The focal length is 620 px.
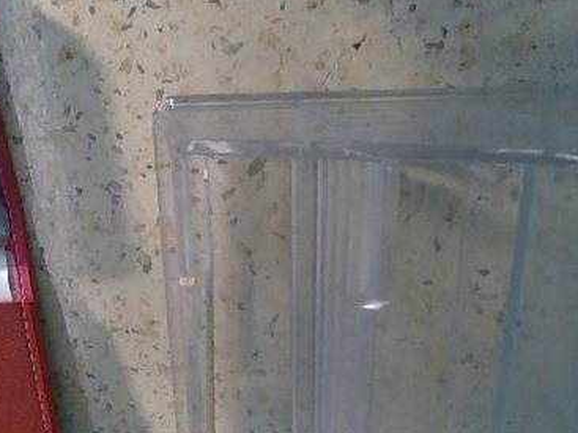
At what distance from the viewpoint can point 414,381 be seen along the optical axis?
0.15 meters

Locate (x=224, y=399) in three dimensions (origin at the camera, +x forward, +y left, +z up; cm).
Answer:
(16.2, 1.7, -4.9)

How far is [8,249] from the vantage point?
0.500ft

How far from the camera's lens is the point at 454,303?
14.7cm

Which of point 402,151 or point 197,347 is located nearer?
point 402,151

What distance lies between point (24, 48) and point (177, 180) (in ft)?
0.16

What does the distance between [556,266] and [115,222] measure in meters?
0.10

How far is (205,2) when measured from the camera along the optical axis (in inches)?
5.29

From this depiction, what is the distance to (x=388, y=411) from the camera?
6.19 inches

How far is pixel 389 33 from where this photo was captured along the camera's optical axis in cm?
13.2

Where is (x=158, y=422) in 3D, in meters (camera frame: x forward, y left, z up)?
(0.168, 0.037, -0.058)

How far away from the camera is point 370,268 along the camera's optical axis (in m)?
0.15

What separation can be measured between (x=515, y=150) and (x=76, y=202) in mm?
102

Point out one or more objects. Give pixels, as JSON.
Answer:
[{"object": "clear box", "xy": [408, 331]}]

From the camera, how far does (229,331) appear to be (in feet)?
0.51

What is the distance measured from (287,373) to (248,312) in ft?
0.06

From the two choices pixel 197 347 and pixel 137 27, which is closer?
pixel 137 27
